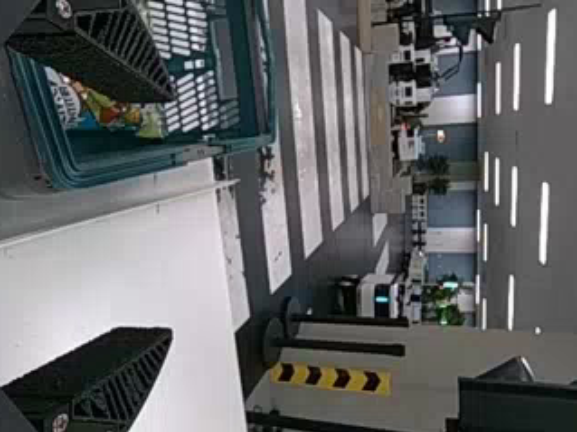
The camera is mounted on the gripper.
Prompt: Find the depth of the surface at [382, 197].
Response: In camera coordinates, the surface at [382, 197] has a depth of 658.3 centimeters.

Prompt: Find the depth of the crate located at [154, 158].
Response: In camera coordinates, the crate located at [154, 158] has a depth of 27.8 centimeters.

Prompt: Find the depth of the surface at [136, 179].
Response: In camera coordinates, the surface at [136, 179] has a depth of 51.0 centimeters.

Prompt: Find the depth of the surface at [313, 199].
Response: In camera coordinates, the surface at [313, 199] has a depth of 359.0 centimeters.

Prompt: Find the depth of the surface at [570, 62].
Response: In camera coordinates, the surface at [570, 62] has a depth of 441.6 centimeters.

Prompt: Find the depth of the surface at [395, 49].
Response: In camera coordinates, the surface at [395, 49] has a depth of 617.0 centimeters.

